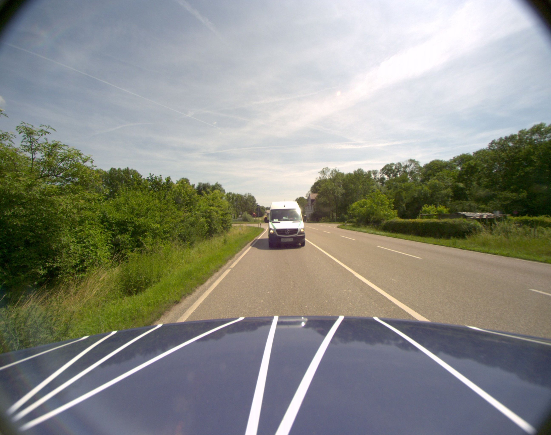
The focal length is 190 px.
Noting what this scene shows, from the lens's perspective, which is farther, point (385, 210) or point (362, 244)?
point (385, 210)

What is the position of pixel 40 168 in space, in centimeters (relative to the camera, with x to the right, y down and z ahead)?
(-526, -113, 430)

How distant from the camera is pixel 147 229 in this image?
7.83 metres

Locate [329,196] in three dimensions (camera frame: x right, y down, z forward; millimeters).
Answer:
(17757, -7774, 64946)

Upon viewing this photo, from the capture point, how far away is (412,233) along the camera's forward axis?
17819 millimetres

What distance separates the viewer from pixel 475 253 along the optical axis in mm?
8689

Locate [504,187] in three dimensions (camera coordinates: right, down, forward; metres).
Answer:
(49.35, -7.08, 41.88)

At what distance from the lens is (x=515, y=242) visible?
9.36 meters

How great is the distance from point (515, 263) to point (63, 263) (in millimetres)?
13814

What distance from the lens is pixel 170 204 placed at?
9.65 m

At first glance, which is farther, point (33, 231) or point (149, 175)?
point (149, 175)

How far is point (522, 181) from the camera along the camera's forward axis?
36.4 meters

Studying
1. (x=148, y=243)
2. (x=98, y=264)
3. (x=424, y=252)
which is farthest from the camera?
(x=424, y=252)

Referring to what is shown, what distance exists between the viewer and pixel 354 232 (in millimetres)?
21586

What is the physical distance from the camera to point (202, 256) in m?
10.6

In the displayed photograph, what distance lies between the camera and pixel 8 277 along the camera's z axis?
382 cm

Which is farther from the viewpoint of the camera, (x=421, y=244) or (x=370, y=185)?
(x=370, y=185)

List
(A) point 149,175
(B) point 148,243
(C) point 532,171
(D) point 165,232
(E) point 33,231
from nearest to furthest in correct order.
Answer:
(E) point 33,231, (B) point 148,243, (D) point 165,232, (A) point 149,175, (C) point 532,171

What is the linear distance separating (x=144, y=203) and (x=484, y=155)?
66.8 metres

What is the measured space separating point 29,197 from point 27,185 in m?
0.26

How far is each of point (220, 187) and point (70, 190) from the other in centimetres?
6677

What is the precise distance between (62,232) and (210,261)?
12.8 feet

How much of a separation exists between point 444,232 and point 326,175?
1803 inches
